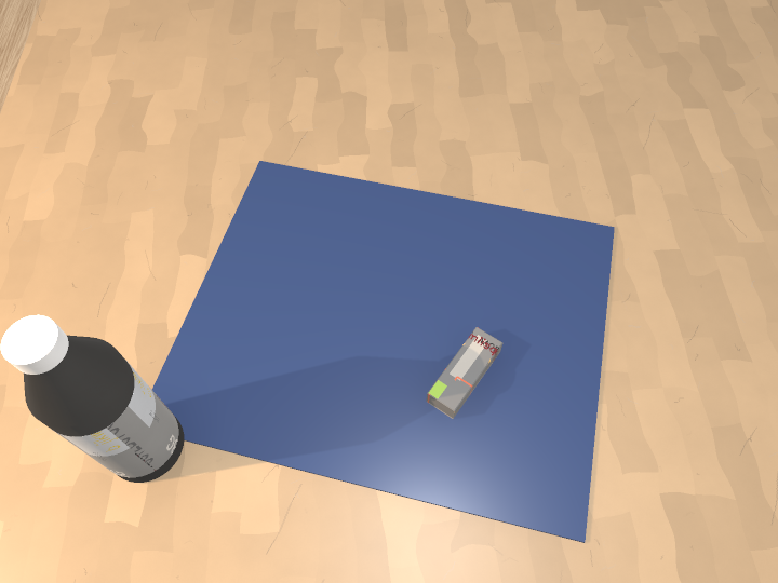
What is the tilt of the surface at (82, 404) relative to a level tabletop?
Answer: 66°
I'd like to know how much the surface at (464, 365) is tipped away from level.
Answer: 0°
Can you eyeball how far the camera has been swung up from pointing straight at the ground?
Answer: 31°
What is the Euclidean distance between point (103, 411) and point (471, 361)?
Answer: 27 centimeters
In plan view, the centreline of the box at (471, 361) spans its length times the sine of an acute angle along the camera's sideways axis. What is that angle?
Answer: 37°
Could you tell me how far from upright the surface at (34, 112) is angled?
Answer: 90°
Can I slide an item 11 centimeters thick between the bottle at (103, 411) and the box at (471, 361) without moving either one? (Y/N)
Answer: Y
